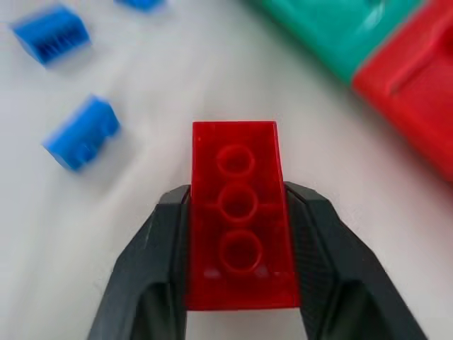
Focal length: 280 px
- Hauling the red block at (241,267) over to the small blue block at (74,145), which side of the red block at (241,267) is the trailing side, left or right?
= right
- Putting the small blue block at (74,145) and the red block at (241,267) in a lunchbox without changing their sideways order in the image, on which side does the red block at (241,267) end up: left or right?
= right
